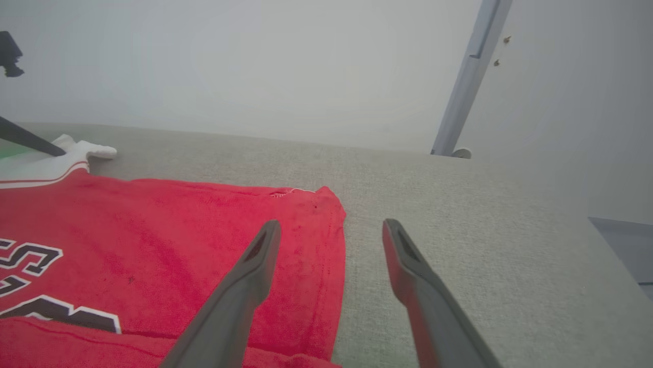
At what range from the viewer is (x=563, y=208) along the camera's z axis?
0.949ft

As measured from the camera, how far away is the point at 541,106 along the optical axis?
554mm

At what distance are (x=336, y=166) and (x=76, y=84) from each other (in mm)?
627

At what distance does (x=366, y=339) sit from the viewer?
0.553ft

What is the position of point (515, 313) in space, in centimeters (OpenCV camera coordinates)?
(14.3, 9.8, 18.4)

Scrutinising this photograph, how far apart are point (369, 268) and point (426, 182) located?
0.148 m

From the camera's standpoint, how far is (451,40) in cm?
42.8

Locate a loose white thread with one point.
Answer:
(307, 191)

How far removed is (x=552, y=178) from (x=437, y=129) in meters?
0.413

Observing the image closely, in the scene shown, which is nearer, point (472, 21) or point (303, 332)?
point (303, 332)

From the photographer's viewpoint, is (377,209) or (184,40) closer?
(377,209)

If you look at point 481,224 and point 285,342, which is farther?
point 481,224

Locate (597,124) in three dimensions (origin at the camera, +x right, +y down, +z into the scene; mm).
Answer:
(644, -138, 564)

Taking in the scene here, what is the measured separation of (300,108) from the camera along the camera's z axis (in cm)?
52.7

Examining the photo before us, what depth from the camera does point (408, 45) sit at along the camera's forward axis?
438mm

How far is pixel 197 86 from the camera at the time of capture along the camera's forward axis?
512 mm

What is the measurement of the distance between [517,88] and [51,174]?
79.1 centimetres

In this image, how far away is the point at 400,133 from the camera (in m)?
0.547
